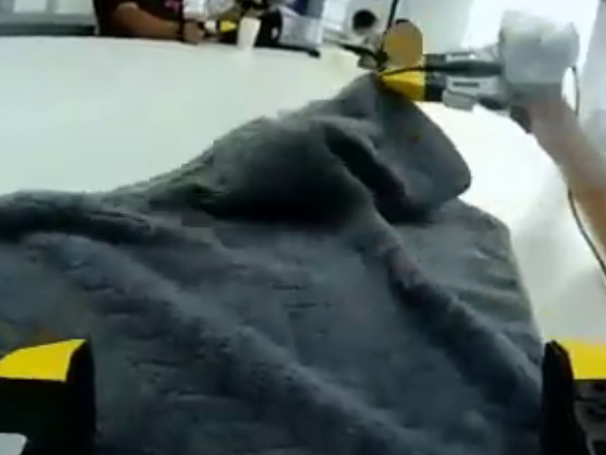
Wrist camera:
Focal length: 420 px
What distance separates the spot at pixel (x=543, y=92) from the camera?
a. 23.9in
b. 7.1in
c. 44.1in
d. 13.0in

d

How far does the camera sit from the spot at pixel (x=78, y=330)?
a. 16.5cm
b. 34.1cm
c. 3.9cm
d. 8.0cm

a

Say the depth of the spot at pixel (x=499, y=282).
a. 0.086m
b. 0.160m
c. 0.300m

c

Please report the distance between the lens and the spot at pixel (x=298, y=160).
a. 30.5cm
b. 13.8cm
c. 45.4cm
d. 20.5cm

a

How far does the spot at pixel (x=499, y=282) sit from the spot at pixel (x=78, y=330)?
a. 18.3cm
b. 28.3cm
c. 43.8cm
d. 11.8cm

b

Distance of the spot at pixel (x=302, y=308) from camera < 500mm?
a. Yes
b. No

a

